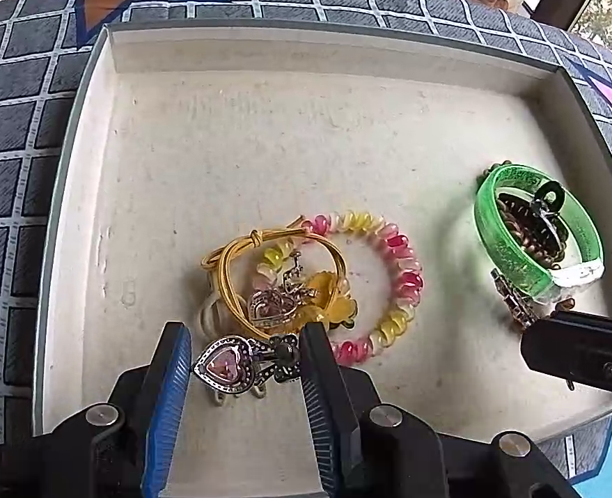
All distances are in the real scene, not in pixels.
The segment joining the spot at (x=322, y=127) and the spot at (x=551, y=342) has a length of 5.8 inches.
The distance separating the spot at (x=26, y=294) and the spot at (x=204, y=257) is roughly 3.2 inches.
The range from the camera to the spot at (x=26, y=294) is 6.0 inches.
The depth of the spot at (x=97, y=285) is 6.2 inches.
